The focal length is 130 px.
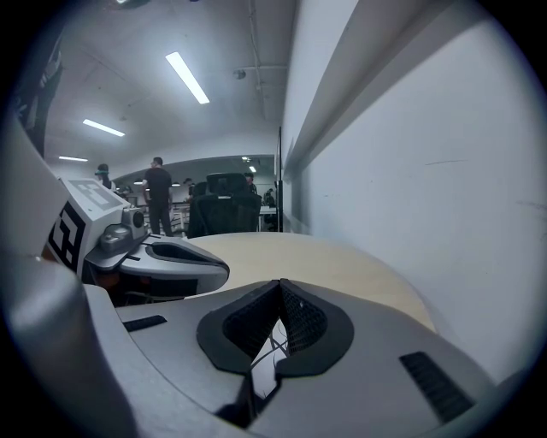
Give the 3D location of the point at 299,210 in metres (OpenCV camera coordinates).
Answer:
(0.325, -0.088, 1.707)

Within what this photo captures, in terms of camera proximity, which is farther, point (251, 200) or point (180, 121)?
point (180, 121)

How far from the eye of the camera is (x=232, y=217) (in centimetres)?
92.0

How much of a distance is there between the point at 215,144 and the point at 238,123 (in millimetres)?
756

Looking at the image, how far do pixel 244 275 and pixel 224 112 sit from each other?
3457mm

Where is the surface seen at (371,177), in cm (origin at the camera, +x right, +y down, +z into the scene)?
(34.5, -14.4, 39.1)

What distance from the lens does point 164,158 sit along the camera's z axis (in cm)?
280.2

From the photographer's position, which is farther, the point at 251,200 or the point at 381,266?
the point at 251,200

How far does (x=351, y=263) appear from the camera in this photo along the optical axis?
0.372 metres

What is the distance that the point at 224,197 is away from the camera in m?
0.843

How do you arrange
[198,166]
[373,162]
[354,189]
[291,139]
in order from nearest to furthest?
1. [373,162]
2. [354,189]
3. [291,139]
4. [198,166]

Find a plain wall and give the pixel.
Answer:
(427, 172)

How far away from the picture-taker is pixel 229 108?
2.244 metres

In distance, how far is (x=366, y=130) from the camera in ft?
1.211

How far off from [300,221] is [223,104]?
2.838 m

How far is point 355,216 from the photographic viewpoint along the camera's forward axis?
50.4cm

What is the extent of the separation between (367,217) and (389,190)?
0.144 meters

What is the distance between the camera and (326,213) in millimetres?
827
